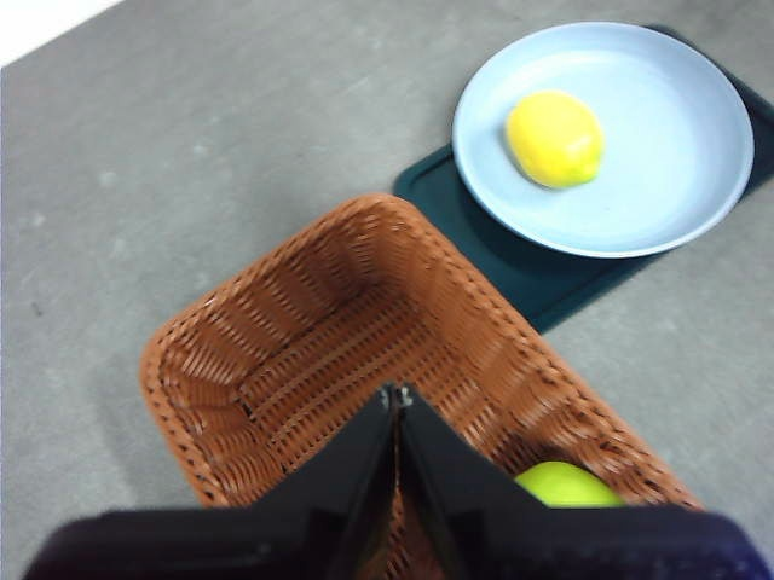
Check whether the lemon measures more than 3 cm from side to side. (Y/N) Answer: Y
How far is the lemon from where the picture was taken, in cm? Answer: 37.7
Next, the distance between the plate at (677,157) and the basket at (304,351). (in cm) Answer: 30.8
